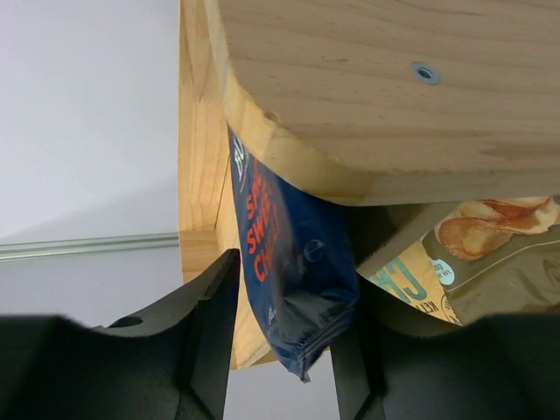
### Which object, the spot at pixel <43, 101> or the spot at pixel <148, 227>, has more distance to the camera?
The spot at pixel <148, 227>, I'd say.

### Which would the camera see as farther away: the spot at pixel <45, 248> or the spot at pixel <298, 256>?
The spot at pixel <45, 248>, it's more distant.

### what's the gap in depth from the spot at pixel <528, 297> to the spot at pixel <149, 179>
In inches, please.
Depth difference is 16.6 inches.

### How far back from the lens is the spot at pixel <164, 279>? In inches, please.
The camera is 34.1 inches from the spot at pixel <164, 279>.

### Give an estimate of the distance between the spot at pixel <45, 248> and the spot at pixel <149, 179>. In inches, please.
Looks like 14.3 inches.

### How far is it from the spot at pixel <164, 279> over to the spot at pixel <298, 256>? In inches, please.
That's roughly 33.6 inches.

